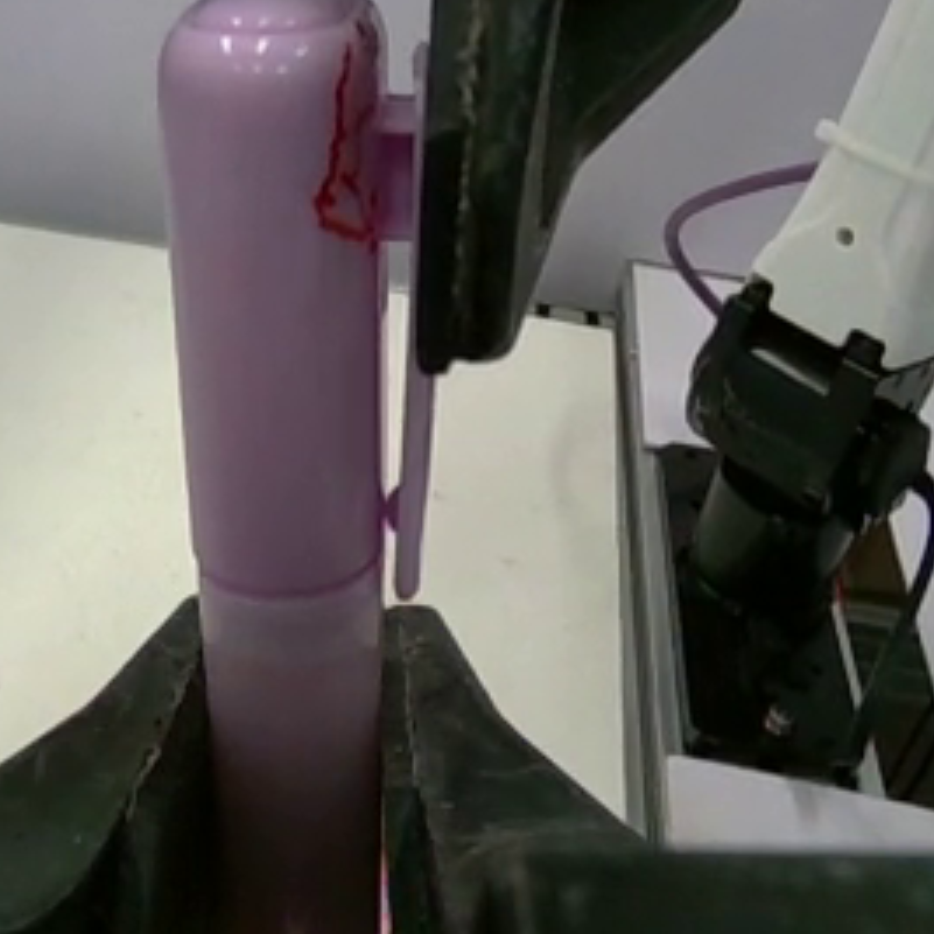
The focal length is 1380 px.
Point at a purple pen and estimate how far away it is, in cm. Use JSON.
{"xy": [278, 327], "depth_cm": 9.2}
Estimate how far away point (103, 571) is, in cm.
56.9
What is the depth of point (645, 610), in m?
0.579
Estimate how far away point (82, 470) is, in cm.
61.9
